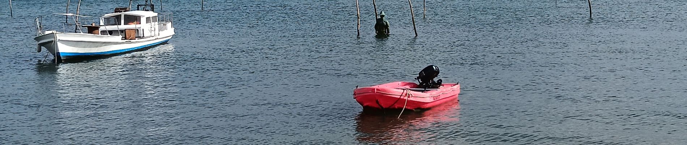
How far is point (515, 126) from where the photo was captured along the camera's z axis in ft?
117

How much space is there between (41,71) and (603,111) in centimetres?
3195

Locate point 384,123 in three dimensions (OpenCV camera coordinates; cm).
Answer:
(164, 204, 3600)

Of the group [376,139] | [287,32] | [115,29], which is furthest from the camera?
[287,32]

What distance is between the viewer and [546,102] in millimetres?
39875

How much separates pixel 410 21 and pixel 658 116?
41.2 meters

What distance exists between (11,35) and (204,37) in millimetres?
15931

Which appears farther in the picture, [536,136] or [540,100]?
[540,100]

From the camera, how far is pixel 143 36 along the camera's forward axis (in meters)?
60.8

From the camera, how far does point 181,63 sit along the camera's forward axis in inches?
2121

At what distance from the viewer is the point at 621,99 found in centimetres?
4012

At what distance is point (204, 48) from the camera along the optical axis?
6097cm

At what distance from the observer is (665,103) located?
1543 inches

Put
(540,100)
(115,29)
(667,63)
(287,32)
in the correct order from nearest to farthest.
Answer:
(540,100) → (667,63) → (115,29) → (287,32)

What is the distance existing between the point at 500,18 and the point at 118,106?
142 ft

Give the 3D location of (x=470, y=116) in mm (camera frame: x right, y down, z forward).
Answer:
(5261, 1804, 37312)

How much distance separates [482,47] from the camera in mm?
58312

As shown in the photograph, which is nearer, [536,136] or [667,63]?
[536,136]

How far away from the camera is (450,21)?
7519cm

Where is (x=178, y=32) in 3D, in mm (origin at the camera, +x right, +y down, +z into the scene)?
(-13111, -3152, 71750)

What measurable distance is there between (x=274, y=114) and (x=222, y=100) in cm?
426

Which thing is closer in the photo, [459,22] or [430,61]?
[430,61]

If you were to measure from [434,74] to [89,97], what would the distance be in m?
16.6
